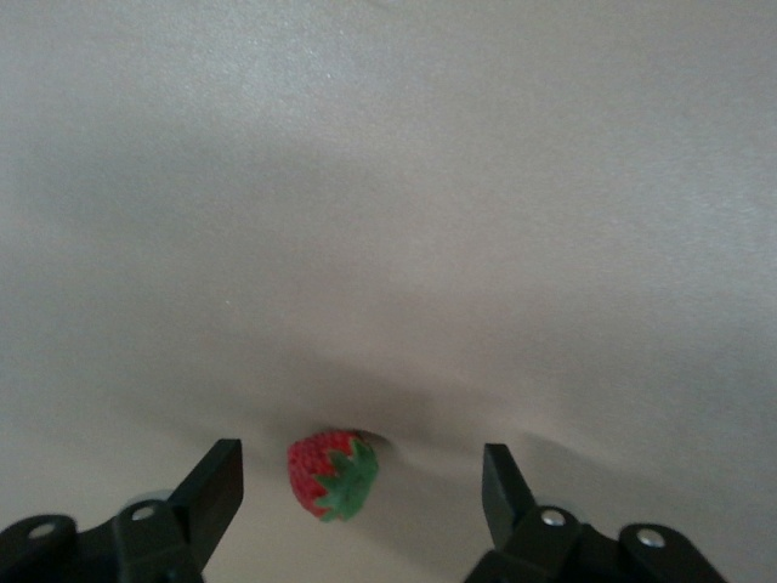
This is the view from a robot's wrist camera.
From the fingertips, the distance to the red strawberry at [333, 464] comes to 0.011 metres.
